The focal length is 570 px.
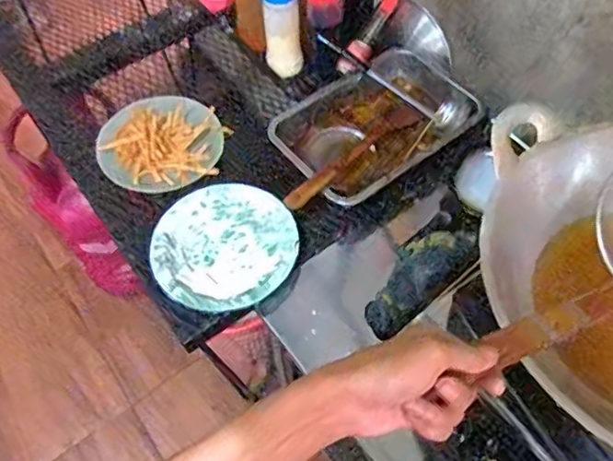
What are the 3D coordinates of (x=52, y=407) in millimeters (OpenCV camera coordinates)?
(-747, 517, 1675)

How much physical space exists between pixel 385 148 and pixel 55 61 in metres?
0.74

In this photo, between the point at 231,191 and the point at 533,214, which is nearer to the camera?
the point at 533,214

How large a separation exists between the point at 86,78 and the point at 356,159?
68.8 centimetres

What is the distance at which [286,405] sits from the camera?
1.245ft

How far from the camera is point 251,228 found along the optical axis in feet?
2.92

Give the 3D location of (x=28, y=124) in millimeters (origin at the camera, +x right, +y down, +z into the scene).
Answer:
(-678, -257, 1391)

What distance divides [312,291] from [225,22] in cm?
56.5

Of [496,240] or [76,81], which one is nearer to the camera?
[496,240]

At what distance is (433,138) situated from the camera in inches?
36.51

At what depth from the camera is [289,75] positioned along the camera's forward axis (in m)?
1.09

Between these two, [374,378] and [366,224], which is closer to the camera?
[374,378]

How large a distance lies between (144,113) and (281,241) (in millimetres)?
332

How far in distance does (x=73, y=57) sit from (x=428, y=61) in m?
0.73

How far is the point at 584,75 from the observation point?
2.527 ft

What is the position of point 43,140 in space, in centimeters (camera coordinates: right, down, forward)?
(-66.1, -22.6, 143.6)

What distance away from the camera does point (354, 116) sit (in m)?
1.00

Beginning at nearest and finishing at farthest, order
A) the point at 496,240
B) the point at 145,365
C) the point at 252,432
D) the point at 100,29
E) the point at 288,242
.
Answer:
the point at 252,432
the point at 496,240
the point at 288,242
the point at 100,29
the point at 145,365

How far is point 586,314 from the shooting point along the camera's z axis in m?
0.62

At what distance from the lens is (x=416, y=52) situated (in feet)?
3.37

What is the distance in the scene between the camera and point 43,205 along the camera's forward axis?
1553 millimetres

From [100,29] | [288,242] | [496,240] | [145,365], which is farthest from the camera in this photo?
[145,365]

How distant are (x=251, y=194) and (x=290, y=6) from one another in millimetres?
338
